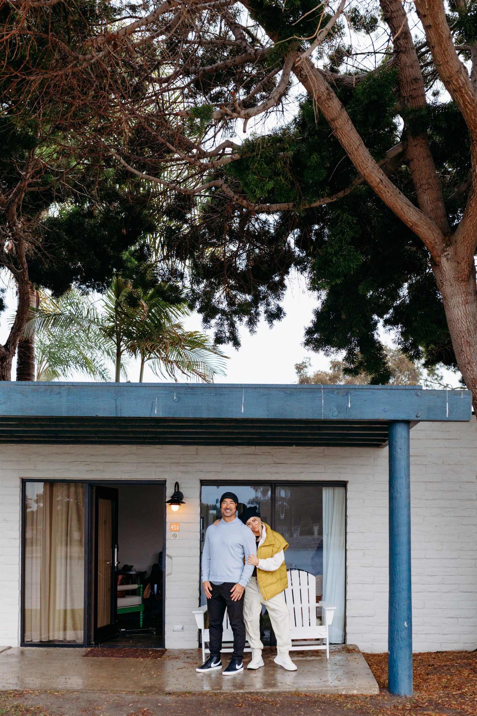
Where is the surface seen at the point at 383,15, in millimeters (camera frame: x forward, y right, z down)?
(8218, 1812, -4275)

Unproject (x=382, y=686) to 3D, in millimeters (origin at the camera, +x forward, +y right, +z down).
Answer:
(6013, 1307, 2993)

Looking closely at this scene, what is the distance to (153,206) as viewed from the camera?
32.6 feet

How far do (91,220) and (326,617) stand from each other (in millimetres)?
6980

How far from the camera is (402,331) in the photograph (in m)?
10.8

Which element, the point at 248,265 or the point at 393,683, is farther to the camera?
the point at 248,265

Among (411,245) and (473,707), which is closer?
(473,707)

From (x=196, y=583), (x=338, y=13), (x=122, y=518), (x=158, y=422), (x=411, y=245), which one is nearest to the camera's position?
(x=338, y=13)

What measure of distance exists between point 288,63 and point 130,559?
27.6ft

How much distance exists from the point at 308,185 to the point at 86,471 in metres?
4.18

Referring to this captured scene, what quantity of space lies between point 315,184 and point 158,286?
4111 mm

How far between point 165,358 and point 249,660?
673 cm

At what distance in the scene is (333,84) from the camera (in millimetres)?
8120

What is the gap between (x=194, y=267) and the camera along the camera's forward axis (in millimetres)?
10535

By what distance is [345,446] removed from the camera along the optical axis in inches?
295

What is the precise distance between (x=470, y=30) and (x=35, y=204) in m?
6.44

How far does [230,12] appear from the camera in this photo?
26.3 feet

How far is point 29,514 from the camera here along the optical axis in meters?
7.60

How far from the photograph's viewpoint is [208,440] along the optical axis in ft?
23.9

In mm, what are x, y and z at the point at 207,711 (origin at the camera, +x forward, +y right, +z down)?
(5283, -250, 2829)

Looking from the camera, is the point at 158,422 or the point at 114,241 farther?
the point at 114,241

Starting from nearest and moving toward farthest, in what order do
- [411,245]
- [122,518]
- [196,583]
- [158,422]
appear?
[158,422]
[196,583]
[411,245]
[122,518]

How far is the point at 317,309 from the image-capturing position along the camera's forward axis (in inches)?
454
